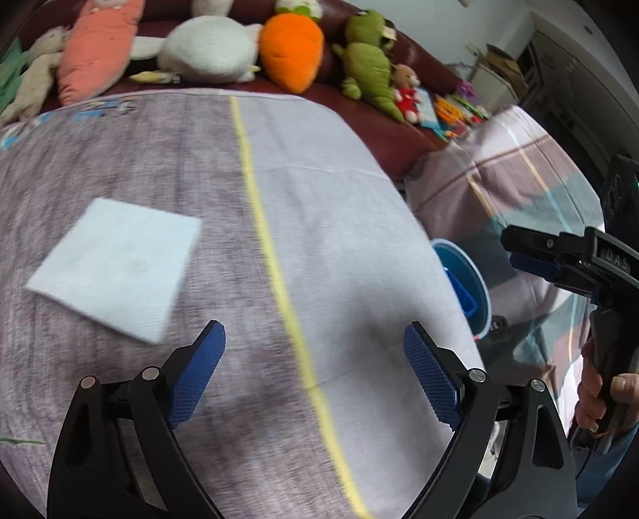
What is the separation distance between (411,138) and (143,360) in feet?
3.153

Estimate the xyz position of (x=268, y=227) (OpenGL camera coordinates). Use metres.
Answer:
(-0.046, 0.034, -0.252)

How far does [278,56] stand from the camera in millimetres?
597

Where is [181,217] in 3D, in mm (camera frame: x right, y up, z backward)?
(-130, 41, -213)

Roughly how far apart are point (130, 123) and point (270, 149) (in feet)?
0.762

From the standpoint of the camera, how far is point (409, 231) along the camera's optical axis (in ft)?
1.133

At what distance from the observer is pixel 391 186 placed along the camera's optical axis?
399 mm

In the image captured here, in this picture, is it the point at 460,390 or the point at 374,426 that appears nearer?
the point at 460,390

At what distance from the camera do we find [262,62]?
62.3 cm

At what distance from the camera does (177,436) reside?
11.8cm

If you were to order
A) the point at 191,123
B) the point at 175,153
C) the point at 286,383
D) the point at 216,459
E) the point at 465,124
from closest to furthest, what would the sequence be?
the point at 216,459
the point at 286,383
the point at 175,153
the point at 191,123
the point at 465,124

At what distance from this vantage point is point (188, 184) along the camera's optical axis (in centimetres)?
23.9

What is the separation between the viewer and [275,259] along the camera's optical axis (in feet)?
0.770

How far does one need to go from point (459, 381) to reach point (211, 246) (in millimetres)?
214

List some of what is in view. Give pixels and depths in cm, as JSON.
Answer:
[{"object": "white tissue", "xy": [116, 267], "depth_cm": 15.8}, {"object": "cloth", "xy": [339, 223], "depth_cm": 29.0}]

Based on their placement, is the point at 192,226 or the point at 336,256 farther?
the point at 336,256

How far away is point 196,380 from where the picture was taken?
3.07 inches

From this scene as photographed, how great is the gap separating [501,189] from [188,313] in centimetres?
67.9
